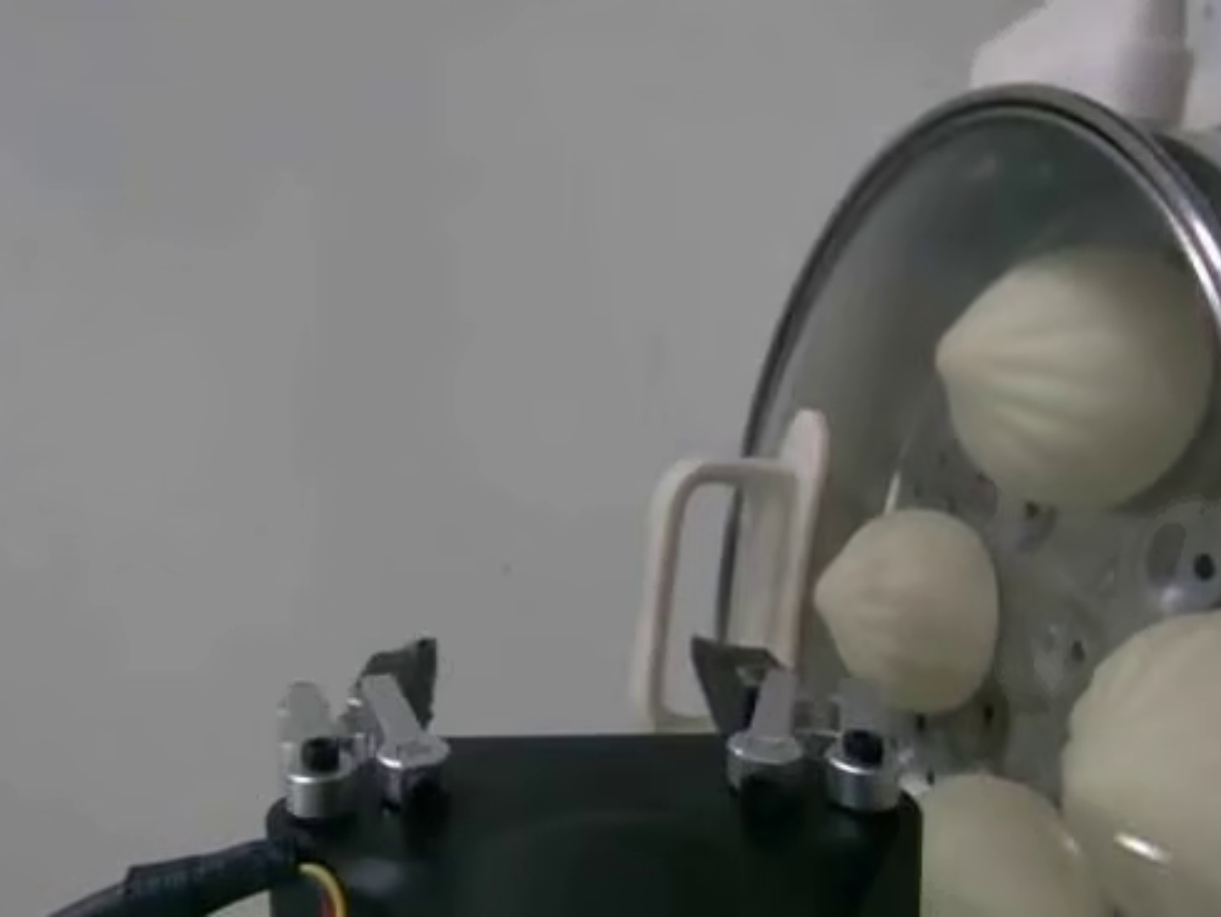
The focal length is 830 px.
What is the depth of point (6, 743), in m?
0.607
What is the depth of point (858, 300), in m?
0.324
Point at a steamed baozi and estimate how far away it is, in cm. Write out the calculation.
Position in the image: (1077, 375)
Edge pixels: (1044, 255), (1122, 502)
Span in pixels = √((1122 - 1044)² + (502 - 255)²) = 259 px
Physical span ≈ 7.8 cm
Distance from the camera = focal length · physical span / span in pixels = 830 · 7.8 / 259 = 25.0 cm
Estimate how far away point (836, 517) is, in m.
0.365
